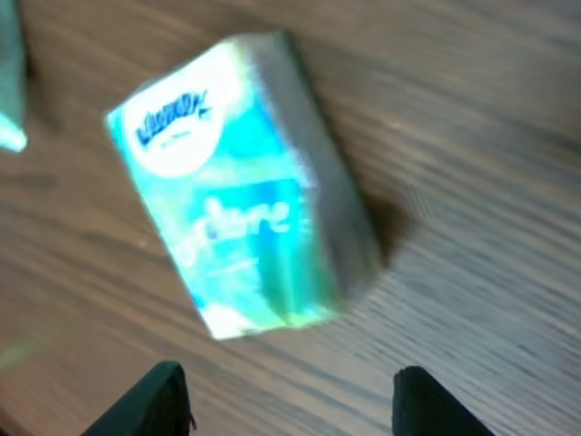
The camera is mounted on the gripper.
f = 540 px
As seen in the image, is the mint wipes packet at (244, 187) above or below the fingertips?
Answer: above
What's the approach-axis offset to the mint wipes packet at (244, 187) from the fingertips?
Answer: roughly 0.048 meters
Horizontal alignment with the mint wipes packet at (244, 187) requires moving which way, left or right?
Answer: left
